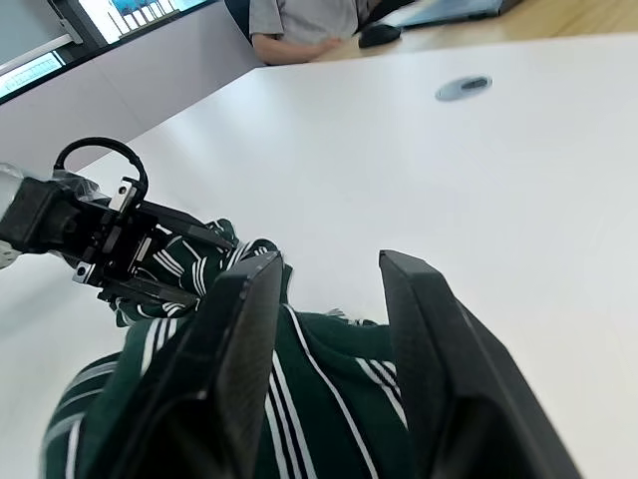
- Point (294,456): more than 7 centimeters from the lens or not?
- yes
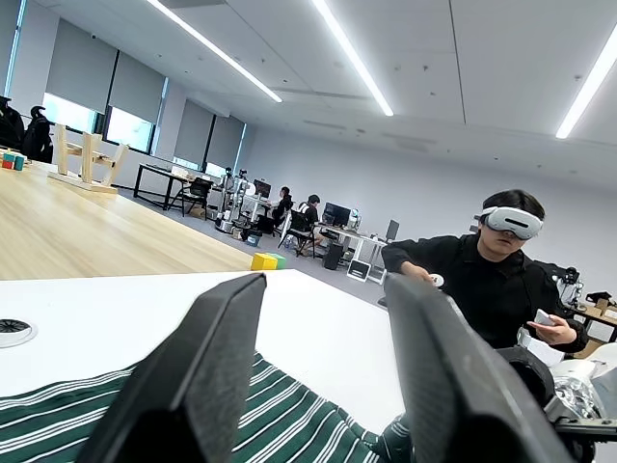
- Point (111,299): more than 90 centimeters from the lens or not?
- no
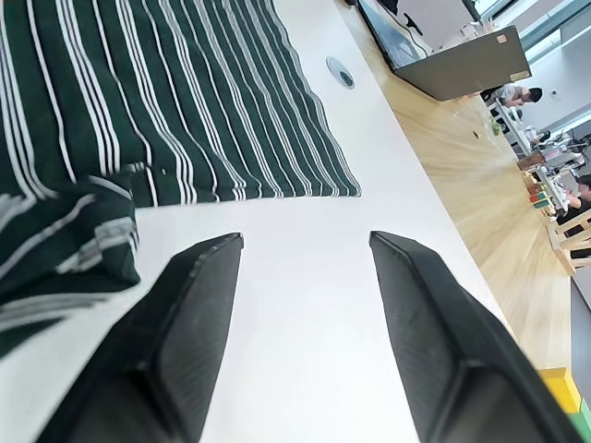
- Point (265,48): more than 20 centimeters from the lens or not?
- yes
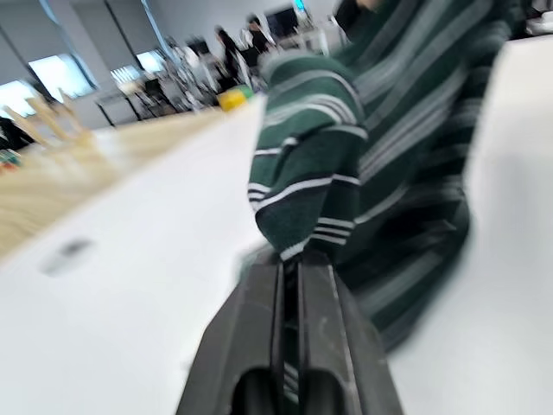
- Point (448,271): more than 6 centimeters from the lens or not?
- yes
